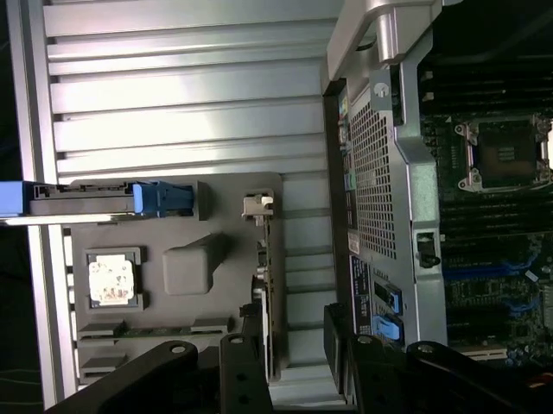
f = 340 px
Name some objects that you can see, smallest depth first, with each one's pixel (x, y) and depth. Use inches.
silver computer case: [378, 48]; 8.0 in
computer motherboard: [486, 130]; 13.3 in

